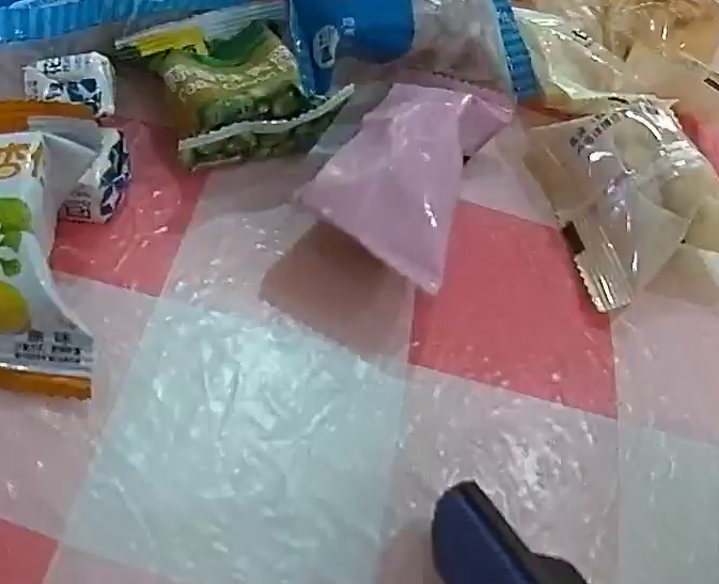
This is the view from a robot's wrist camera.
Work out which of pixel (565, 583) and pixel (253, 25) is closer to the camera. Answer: Pixel (565, 583).
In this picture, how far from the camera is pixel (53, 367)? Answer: Roughly 11.4cm.
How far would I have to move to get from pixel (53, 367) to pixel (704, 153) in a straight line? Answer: Roughly 24.6cm.
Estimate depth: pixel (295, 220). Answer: Roughly 16.1cm.
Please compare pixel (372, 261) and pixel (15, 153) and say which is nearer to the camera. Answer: Pixel (15, 153).
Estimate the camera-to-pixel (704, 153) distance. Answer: Roughly 23.8cm.
